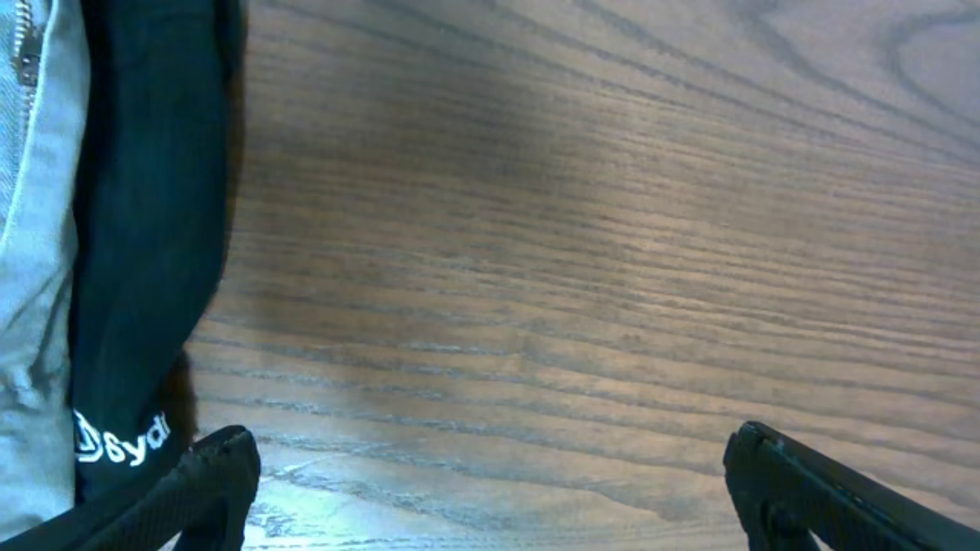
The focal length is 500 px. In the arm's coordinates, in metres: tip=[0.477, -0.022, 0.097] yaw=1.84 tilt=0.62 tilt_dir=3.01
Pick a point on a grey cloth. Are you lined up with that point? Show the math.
Grey cloth: at (39, 138)
Going straight down, the gripper lands at: (419, 390)
Error right in the image ≈ -0.113 m
Error up in the image ≈ 0.075 m
Image right, in the arm's axes = (cos(yaw), sin(yaw)) = (cos(1.84), sin(1.84)) = (-0.266, 0.964)
Image up, in the arm's axes = (-sin(yaw), cos(yaw)) = (-0.964, -0.266)
Move = error right × image right + error up × image up = -0.113 × (-0.266, 0.964) + 0.075 × (-0.964, -0.266) = (-0.042, -0.129) m
Goal = tip + move = (0.477, -0.022) + (-0.042, -0.129) = (0.435, -0.151) m
Length of the move = √((-0.042)² + (-0.129)²) = 0.136 m
Lined up (within 0.02 m)? 0.136 ≥ 0.02, so no
